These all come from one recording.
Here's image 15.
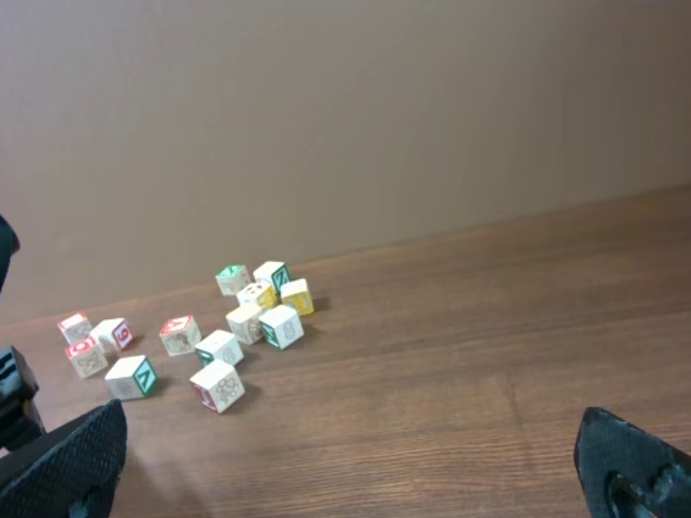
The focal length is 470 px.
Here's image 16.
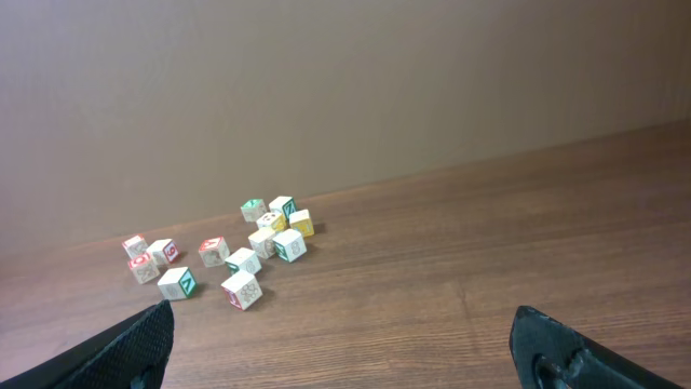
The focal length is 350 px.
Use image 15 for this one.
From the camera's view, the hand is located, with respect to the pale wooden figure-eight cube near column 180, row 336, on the right.
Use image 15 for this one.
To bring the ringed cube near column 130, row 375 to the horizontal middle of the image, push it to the right.
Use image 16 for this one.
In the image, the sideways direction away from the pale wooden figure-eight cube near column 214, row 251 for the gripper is right.
